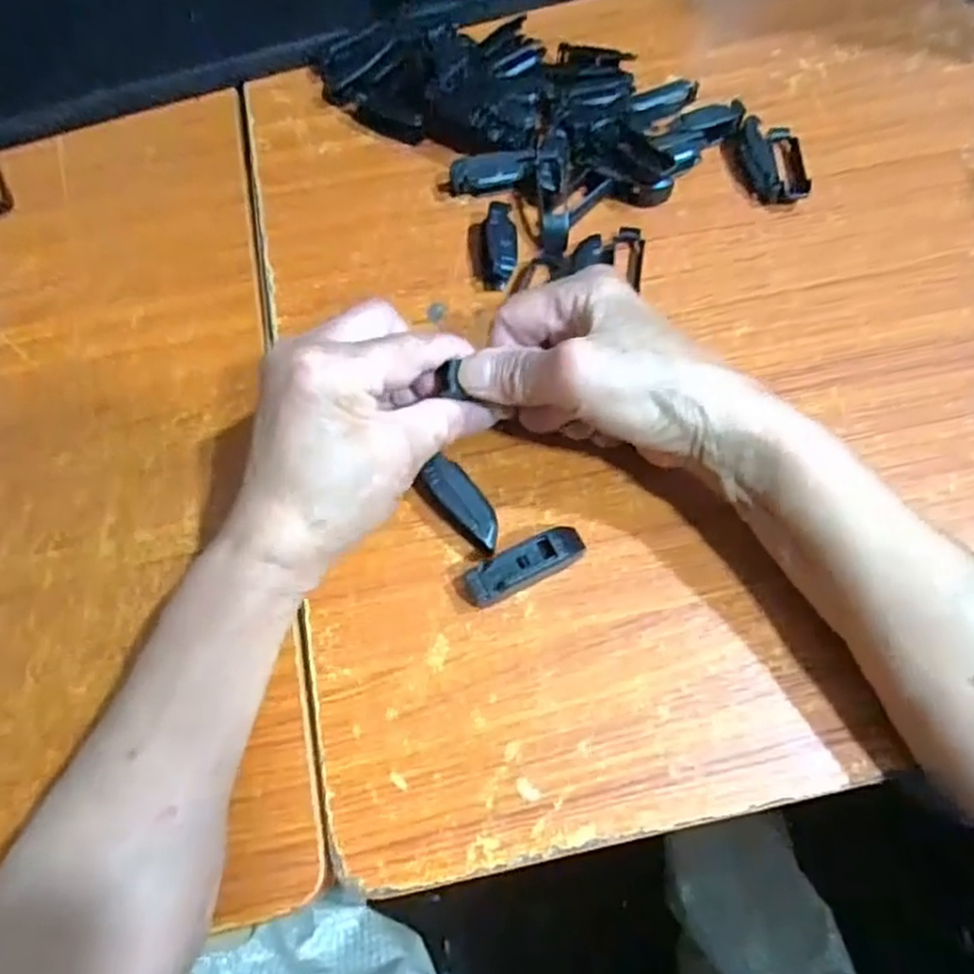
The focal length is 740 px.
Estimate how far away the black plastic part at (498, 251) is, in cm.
39.6
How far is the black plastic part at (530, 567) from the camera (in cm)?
33.1
